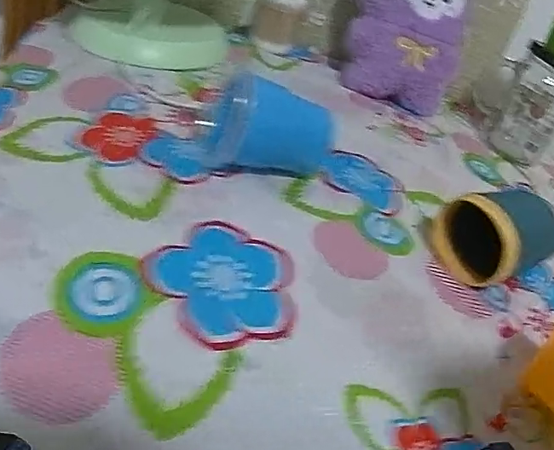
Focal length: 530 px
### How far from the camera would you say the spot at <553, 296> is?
Maybe 15.2 in.

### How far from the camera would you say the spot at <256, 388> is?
Maybe 9.4 in.

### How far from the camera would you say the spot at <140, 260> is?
Maybe 11.0 in.

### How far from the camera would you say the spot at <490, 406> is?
Maybe 10.7 in.

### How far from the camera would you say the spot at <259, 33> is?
Maybe 23.3 in.

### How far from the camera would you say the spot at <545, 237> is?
Maybe 14.4 in.

